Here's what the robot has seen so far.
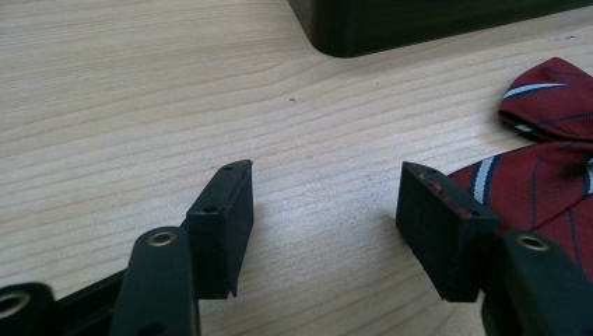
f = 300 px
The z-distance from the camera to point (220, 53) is 15.2 centimetres.
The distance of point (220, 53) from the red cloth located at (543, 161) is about 14.8 centimetres.
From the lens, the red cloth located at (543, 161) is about 11.4 centimetres away.
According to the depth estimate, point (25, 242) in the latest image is 10.3 centimetres from the camera.
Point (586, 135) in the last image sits 11.7 centimetres from the camera.
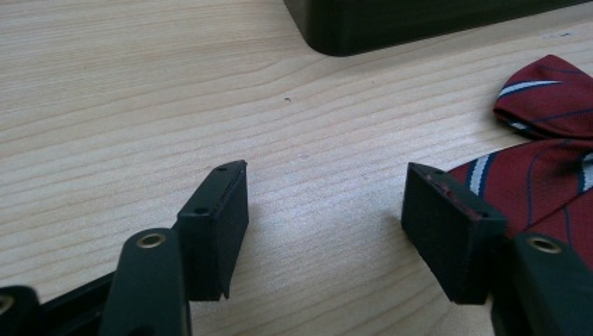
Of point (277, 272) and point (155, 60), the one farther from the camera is point (155, 60).
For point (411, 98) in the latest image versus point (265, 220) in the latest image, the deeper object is point (411, 98) in the latest image.
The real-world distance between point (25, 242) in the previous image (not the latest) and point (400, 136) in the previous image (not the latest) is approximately 14.4 centimetres.
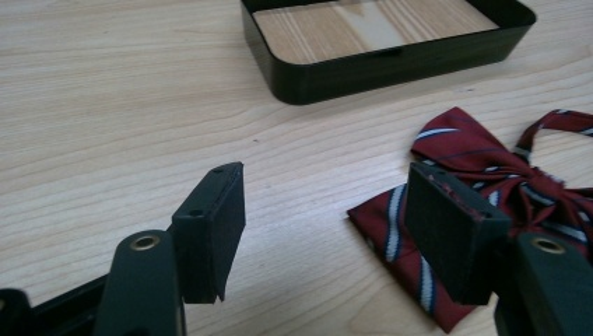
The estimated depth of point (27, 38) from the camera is 20.8 centimetres.
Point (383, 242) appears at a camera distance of 13.5 centimetres.
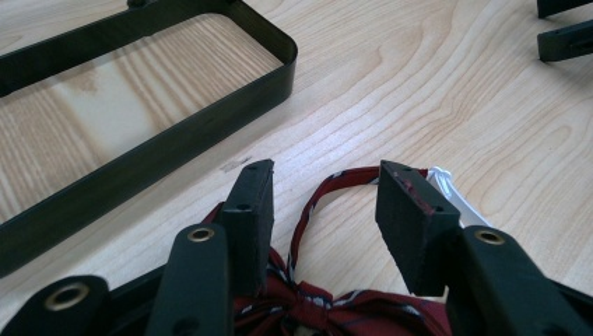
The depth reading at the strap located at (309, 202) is 15.0 centimetres.
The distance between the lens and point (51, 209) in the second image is 10.8 centimetres.
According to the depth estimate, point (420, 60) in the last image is 22.5 centimetres from the camera.
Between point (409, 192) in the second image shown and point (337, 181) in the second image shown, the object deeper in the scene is point (337, 181) in the second image shown.
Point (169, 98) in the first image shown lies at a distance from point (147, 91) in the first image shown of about 1.2 centimetres.
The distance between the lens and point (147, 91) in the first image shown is 13.8 centimetres.
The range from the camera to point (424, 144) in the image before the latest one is 16.7 centimetres.
